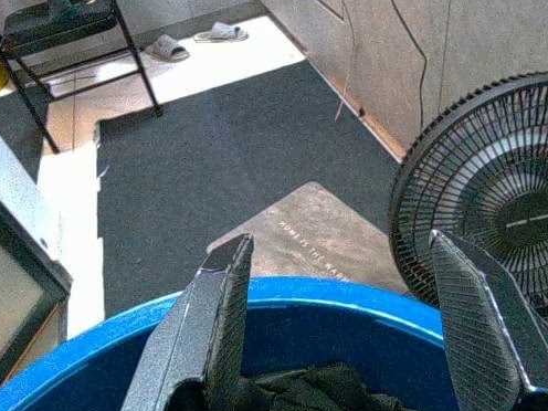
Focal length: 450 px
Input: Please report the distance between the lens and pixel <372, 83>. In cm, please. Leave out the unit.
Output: 116.5
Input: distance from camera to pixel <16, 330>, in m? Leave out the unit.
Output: 0.964
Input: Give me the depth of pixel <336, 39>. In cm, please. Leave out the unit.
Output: 128.7
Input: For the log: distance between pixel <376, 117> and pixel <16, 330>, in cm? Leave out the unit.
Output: 100.2
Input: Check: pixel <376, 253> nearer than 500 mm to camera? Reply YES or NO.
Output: NO
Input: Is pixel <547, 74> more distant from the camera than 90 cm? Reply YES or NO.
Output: NO
